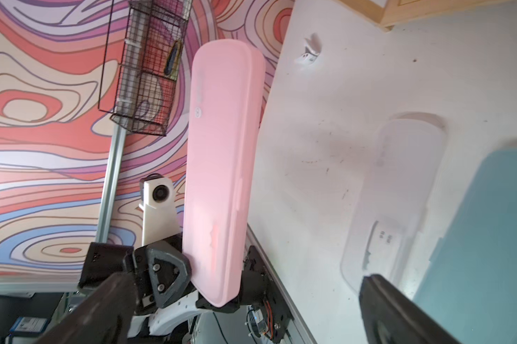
The span of the pink case along its longest direction is 0.217 m.
The depth of the pink case is 0.183 m.
